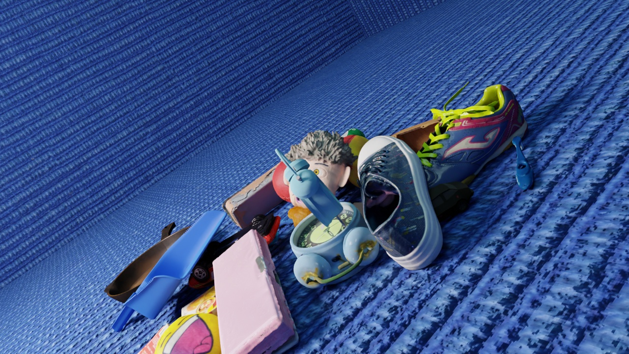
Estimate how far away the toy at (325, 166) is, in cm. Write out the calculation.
Edge pixels: (280, 197), (347, 143)
Real size ≈ 14.4 cm
Size in pixels = √((347 - 280)² + (197 - 143)²) = 86 px
Focal length ≈ 450 px
Depth = focal length · real size / size in pixels = 450 · 14.4 / 86 = 75.3 cm
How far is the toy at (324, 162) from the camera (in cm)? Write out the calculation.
Edge pixels: (272, 178), (367, 140)
Real size ≈ 19.6 cm
Size in pixels = √((367 - 272)² + (178 - 140)²) = 102 px
Depth = focal length · real size / size in pixels = 450 · 19.6 / 102 = 86.5 cm
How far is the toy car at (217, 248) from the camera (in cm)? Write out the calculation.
Edge pixels: (188, 280), (279, 216)
Real size ≈ 19.1 cm
Size in pixels = √((279 - 188)² + (280 - 216)²) = 111 px
Depth = focal length · real size / size in pixels = 450 · 19.1 / 111 = 77.4 cm
